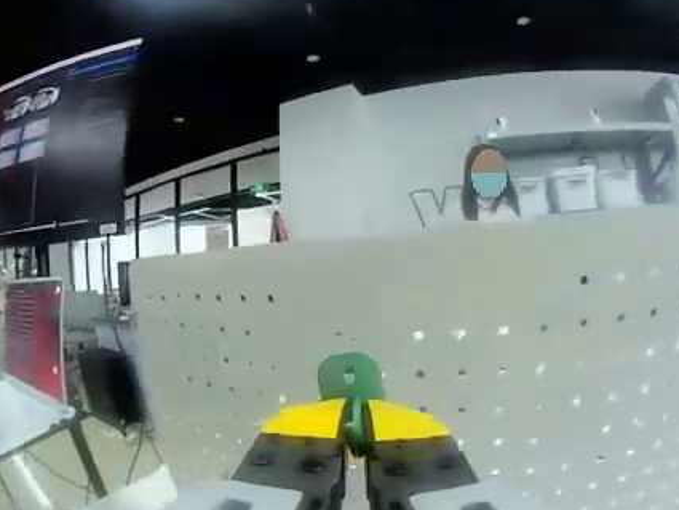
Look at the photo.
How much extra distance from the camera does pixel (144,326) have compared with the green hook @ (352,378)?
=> about 17.6 centimetres
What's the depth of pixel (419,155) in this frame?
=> about 260.8 centimetres
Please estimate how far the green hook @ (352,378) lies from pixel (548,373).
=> about 12.7 centimetres
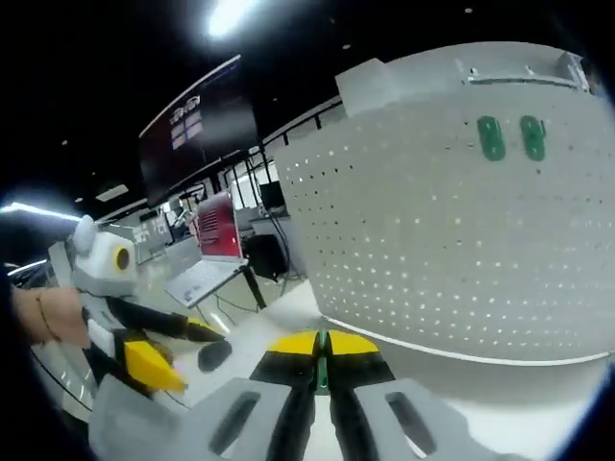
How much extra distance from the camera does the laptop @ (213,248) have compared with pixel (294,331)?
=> about 29.8 centimetres
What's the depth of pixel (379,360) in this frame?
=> about 6.9 centimetres
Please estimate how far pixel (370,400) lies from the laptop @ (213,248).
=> about 80.4 centimetres
